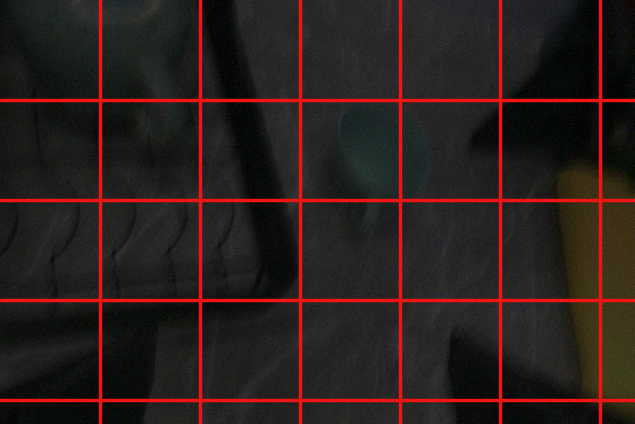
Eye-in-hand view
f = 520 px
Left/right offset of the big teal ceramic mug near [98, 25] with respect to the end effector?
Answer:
12.3cm to the left
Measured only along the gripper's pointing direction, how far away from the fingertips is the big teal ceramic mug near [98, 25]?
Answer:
Approximately 21.3cm
